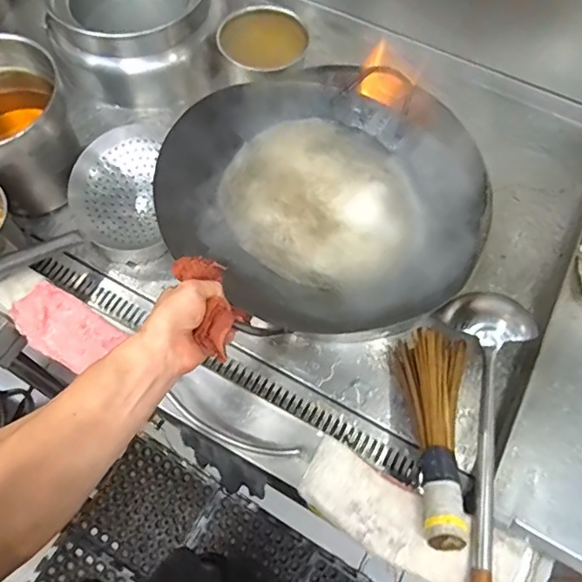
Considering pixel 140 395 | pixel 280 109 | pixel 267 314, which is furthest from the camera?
pixel 280 109

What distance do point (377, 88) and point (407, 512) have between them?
2.090ft

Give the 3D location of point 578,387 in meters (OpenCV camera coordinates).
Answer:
(0.420, 0.141, 0.770)

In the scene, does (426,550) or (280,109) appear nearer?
(426,550)

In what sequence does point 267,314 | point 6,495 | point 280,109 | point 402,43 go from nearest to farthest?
1. point 6,495
2. point 267,314
3. point 280,109
4. point 402,43

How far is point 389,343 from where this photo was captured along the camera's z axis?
859 millimetres

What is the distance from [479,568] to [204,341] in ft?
1.419

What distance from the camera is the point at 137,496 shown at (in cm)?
138.8

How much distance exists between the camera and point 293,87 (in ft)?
2.709

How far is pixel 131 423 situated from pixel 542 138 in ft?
3.192

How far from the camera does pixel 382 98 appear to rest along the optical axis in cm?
85.7

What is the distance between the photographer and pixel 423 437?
70.5 centimetres

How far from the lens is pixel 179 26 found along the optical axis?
1.008m

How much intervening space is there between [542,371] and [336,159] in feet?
1.462

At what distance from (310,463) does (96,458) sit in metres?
0.329

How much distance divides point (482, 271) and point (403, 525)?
470 millimetres

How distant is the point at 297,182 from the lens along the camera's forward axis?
794mm

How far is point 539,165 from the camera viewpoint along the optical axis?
1.021 m

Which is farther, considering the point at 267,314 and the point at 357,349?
the point at 357,349

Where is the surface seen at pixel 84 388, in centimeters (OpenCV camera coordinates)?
(-18.1, 8.5, 44.4)

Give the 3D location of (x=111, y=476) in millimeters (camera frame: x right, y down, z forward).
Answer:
(-494, 510, 1402)

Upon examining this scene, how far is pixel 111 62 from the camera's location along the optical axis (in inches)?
40.28
